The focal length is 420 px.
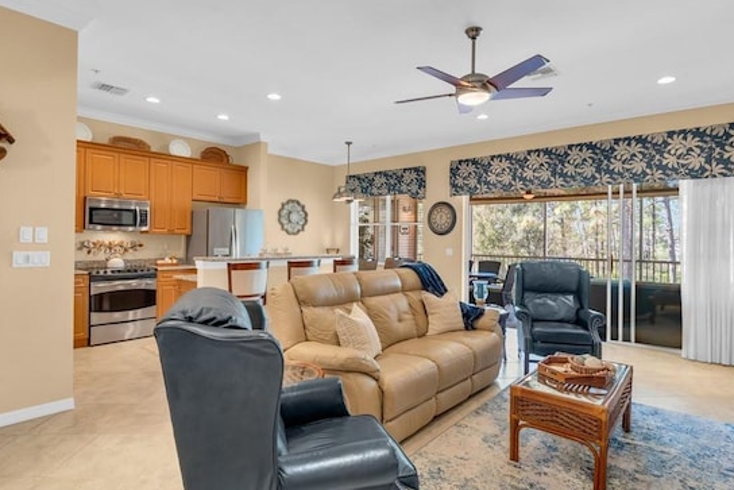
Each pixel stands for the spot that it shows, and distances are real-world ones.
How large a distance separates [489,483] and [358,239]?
6.09 m

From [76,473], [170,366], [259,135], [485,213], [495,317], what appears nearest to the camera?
[170,366]

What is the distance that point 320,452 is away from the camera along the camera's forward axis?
1449mm

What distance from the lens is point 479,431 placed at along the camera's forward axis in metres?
2.83

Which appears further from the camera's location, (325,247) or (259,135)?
(325,247)

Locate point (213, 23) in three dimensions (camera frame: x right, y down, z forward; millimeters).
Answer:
(-1128, -1635, 3075)

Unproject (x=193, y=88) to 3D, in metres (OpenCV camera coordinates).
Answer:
(-1.84, -1.66, 4.44)

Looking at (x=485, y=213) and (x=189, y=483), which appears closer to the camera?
(x=189, y=483)

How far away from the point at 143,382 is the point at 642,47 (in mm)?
5064

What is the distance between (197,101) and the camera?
4.88m

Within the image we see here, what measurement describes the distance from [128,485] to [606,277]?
5.34 meters

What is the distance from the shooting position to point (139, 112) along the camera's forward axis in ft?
17.5

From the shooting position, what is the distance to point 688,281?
455 centimetres

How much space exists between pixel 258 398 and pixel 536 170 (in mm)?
5184

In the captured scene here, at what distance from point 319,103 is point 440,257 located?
10.2 feet

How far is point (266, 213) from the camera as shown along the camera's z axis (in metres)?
7.11

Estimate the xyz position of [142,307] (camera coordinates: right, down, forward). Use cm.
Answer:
(-280, 77, 528)

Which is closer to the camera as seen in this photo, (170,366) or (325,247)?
(170,366)

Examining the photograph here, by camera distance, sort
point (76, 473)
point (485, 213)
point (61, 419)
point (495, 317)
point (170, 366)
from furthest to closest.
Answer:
point (485, 213) > point (495, 317) > point (61, 419) > point (76, 473) > point (170, 366)

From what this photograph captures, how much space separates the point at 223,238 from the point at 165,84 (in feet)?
7.53

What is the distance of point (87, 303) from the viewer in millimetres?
4863

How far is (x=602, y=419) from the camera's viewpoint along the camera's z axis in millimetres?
2140

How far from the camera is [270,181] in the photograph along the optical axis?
7209mm
